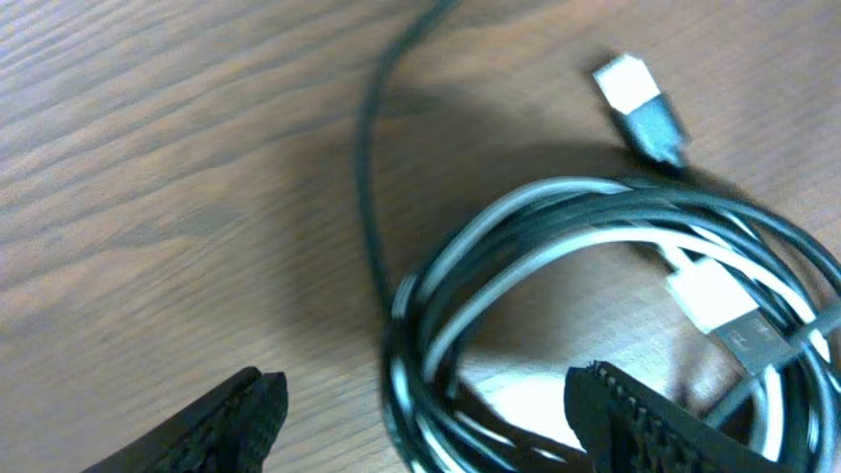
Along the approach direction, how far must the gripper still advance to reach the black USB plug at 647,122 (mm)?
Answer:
60 millimetres.
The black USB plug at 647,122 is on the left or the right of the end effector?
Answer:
Right.
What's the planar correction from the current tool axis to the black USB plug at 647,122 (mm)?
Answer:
68 millimetres to the right / 47 millimetres up.
